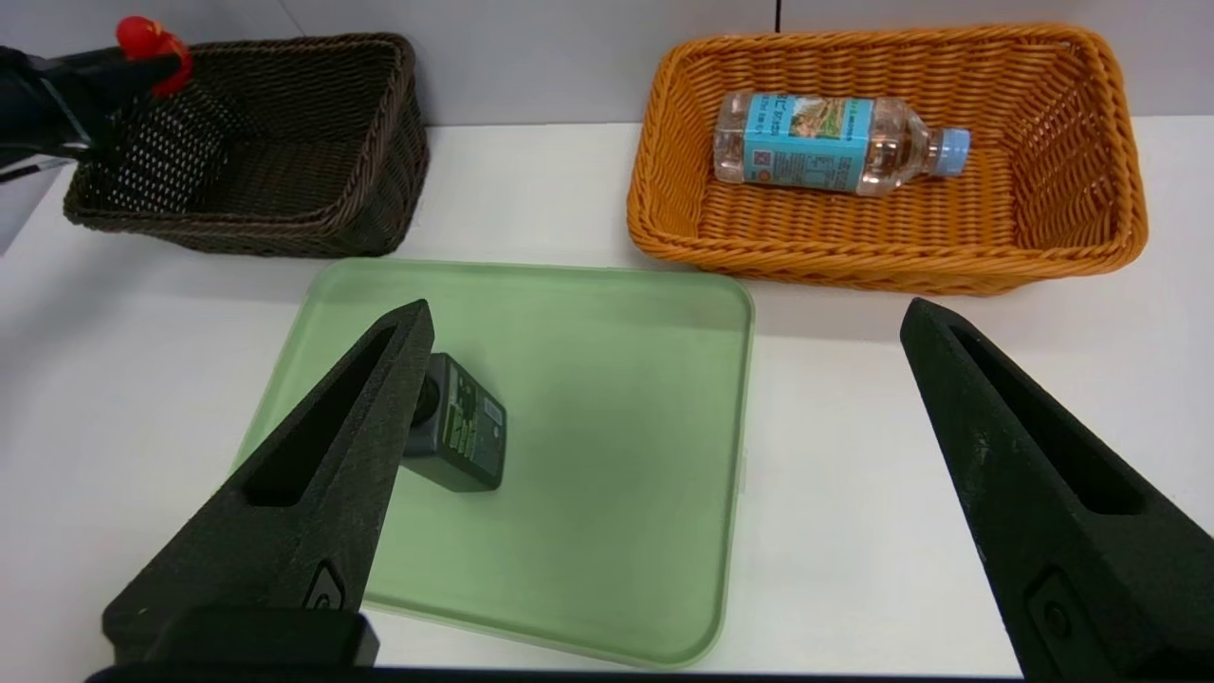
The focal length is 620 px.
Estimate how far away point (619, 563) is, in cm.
39.5
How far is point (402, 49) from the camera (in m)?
0.51
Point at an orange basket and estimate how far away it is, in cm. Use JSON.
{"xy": [1039, 216], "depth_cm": 41.2}
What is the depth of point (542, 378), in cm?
46.6
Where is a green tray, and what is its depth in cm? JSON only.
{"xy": [571, 561], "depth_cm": 40.2}
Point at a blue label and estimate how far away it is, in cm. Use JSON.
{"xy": [807, 131], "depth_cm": 43.2}
